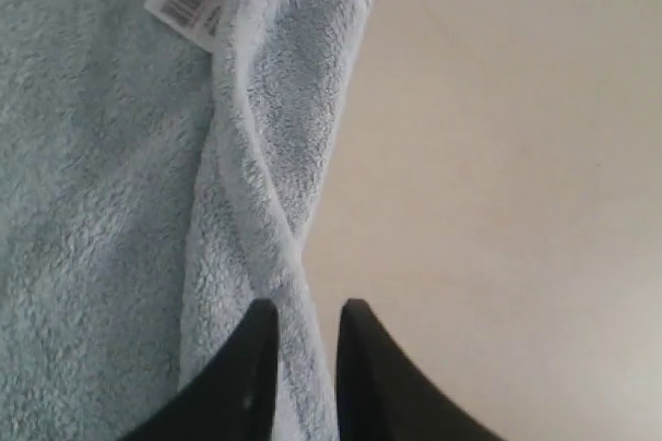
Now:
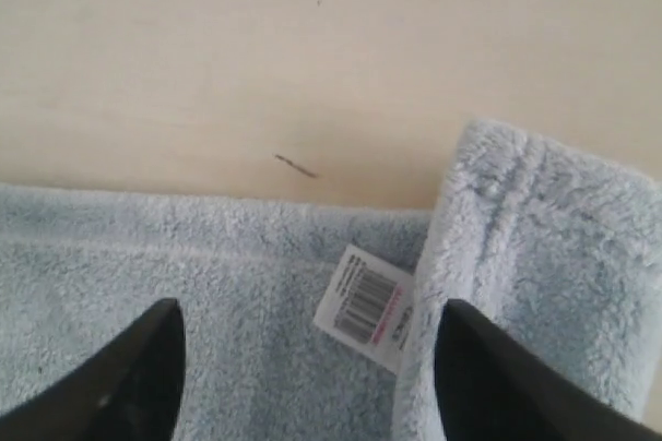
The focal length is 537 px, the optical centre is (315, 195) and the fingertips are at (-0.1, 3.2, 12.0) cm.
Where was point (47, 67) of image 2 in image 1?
out of view
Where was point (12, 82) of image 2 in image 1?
out of view
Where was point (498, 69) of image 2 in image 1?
out of view
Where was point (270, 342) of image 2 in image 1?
[105, 14]
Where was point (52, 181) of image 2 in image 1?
out of view
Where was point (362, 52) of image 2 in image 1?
out of view
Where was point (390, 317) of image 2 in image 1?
[203, 11]
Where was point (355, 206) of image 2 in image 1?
out of view
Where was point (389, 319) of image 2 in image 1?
[202, 13]
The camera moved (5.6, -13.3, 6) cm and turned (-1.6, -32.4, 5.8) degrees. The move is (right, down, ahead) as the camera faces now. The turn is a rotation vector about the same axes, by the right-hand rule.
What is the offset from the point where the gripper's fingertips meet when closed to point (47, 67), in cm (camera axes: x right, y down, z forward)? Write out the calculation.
Match in image 1: out of view, so can't triangulate
Depth by eye ≈ 22.1 cm
Right of the camera = (x - centre x) · depth / focal length = (47 - 315) · 22.1 / 537 = -11.0 cm
Down from the camera = (y - centre y) · depth / focal length = (67 - 195) · 22.1 / 537 = -5.3 cm
From the fingertips = (right, down, depth) - fingertips = (-11.0, -5.3, 22.1) - (-0.1, 3.2, 12.0) = (-10.9, -8.5, 10.1) cm
Would closing now pinch that exact spot? no
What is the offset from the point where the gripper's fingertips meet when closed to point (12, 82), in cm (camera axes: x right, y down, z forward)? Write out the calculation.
Match in image 1: out of view, so can't triangulate
Depth by eye ≈ 22.3 cm
Right of the camera ≈ -12.4 cm
Down from the camera ≈ -4.7 cm
From the fingertips = (right, down, depth) - fingertips = (-12.4, -4.7, 22.3) - (-0.1, 3.2, 12.0) = (-12.3, -7.9, 10.3) cm
Would closing now pinch that exact spot? no
